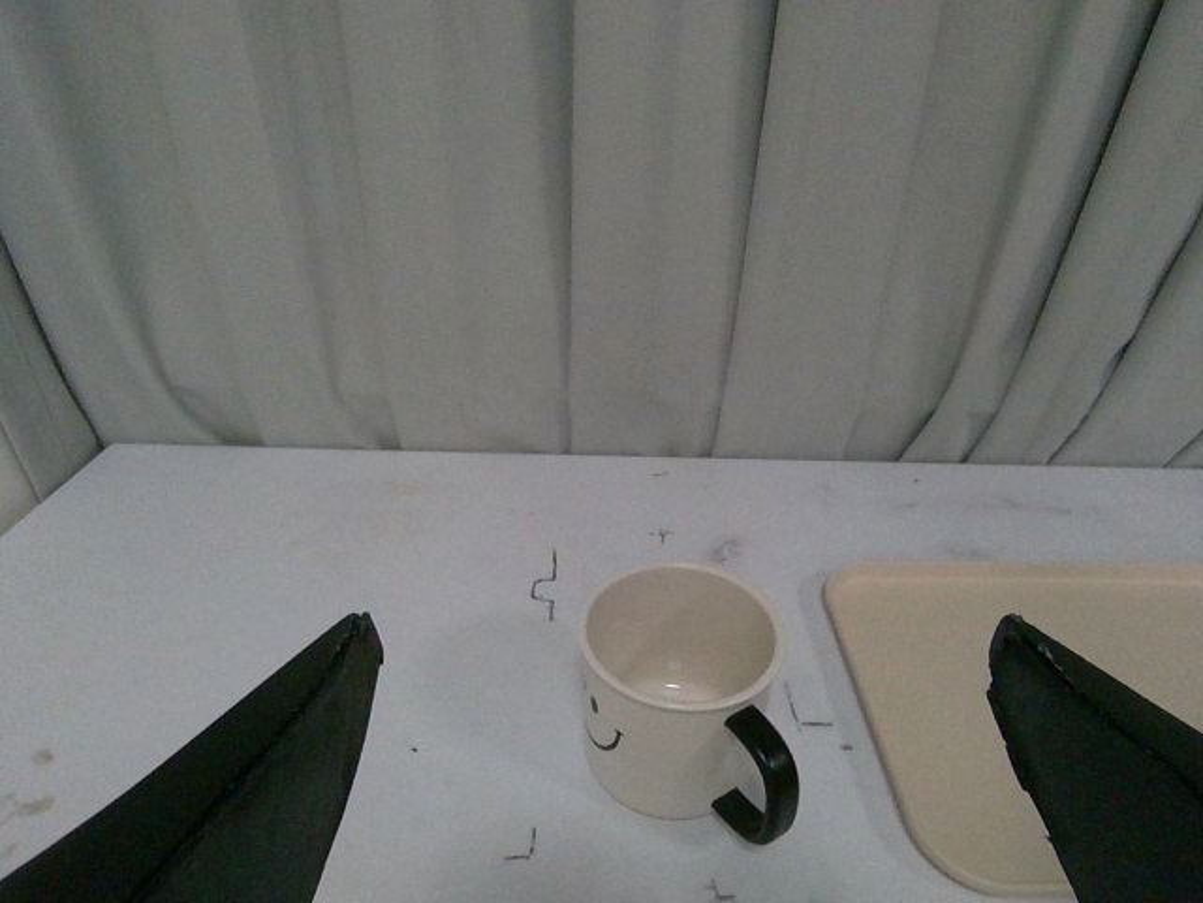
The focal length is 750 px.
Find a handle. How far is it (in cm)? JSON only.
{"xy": [758, 826], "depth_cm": 32.6}
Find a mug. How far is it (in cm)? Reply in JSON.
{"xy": [679, 640], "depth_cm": 40.1}
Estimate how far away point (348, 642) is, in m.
0.091
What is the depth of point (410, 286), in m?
0.520
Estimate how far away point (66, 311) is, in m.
0.547
